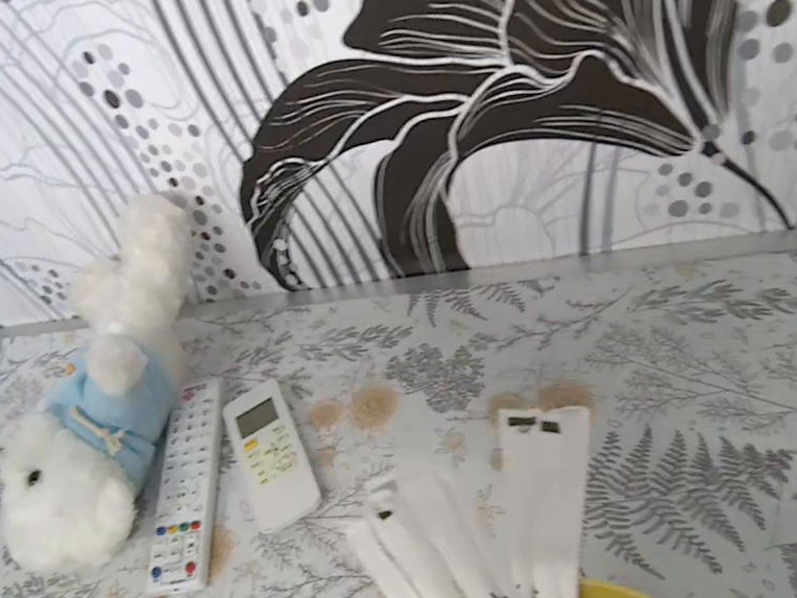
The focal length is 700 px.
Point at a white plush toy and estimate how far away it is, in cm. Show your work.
Pixel: (85, 443)
Endpoints: (38, 570), (170, 195)
Apparent size = sqrt((170 - 38)^2 + (570 - 195)^2) = 398 px
Real size ≈ 30.8 cm
Depth = focal length * real size / apparent size = 700 * 30.8 / 398 = 54.2 cm
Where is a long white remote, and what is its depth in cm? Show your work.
Pixel: (182, 526)
Endpoints: (174, 593), (197, 382)
Apparent size = sqrt((197 - 174)^2 + (593 - 382)^2) = 212 px
Real size ≈ 17.5 cm
Depth = focal length * real size / apparent size = 700 * 17.5 / 212 = 57.8 cm
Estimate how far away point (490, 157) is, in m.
0.544
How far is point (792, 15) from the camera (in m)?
0.422
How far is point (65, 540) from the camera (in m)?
0.531
